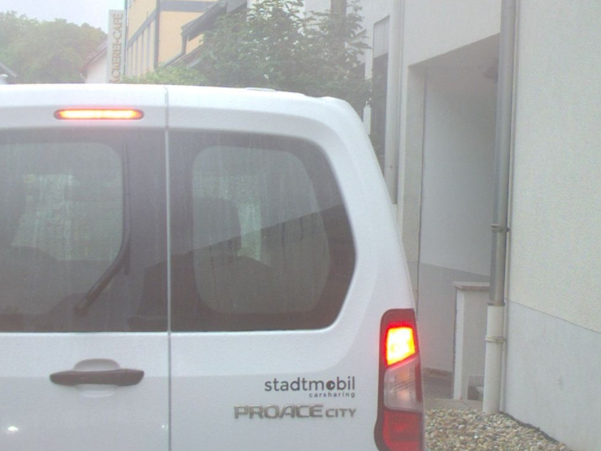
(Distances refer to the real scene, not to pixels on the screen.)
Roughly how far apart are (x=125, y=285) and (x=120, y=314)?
80mm

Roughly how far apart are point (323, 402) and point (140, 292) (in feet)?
1.84

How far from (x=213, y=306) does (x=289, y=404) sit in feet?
1.07

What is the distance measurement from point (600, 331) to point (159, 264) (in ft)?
20.8

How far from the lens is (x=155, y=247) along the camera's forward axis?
5.50 metres

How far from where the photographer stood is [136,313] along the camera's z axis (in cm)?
545

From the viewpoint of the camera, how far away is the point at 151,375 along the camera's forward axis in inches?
216

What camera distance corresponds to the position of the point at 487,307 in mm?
15695

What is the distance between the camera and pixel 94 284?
217 inches

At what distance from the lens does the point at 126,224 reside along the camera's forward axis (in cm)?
552

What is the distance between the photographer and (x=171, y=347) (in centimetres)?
551

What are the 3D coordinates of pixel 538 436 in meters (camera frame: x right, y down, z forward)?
(1.46, 1.28, 12.75)

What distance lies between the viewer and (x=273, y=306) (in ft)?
18.2

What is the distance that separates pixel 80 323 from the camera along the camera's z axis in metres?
5.52

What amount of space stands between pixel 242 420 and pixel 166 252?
48cm

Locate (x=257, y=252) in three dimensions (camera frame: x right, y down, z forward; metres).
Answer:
(-0.12, 0.07, 5.61)

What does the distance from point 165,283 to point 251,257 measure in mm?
241

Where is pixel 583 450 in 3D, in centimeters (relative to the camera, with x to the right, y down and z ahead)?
(161, 127, 1187)
